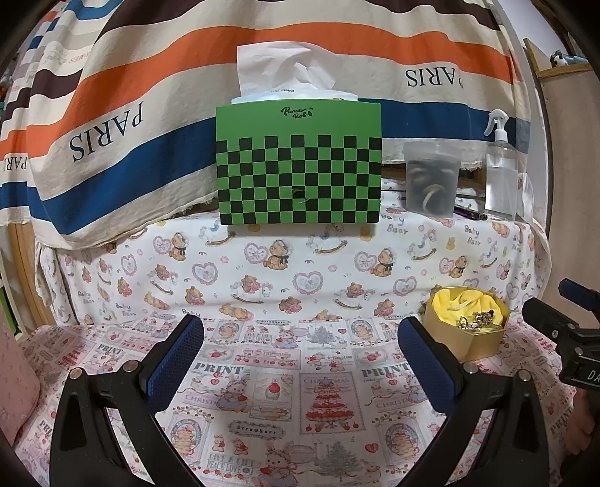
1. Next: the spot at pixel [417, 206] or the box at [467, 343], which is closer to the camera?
The box at [467, 343]
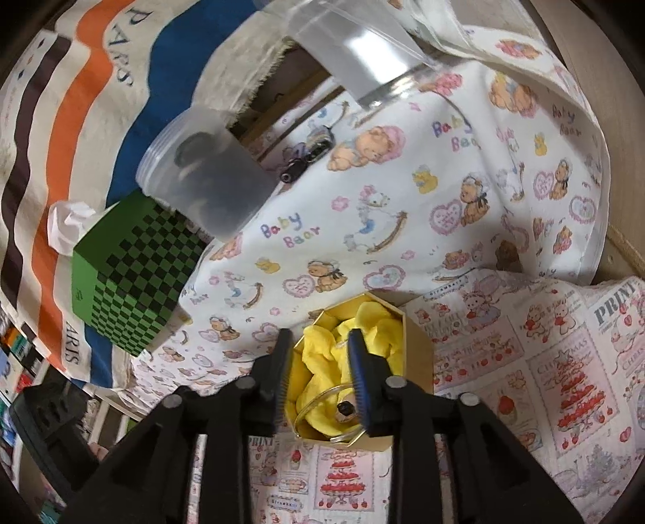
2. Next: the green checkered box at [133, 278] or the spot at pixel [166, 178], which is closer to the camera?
The spot at pixel [166, 178]
